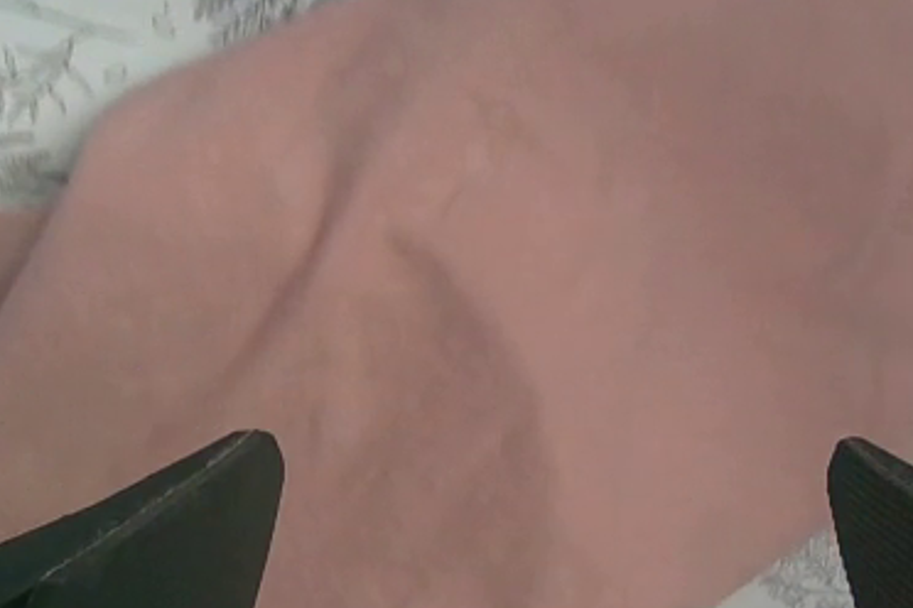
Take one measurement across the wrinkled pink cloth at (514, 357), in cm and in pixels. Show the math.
Real span: about 21.9 cm
Edge pixels: (262, 37), (708, 604)
Span in the image = sqrt((708 - 262)^2 + (604 - 37)^2) = 721 px
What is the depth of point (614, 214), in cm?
31.8
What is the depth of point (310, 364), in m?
0.247
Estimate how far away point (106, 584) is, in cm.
9.4
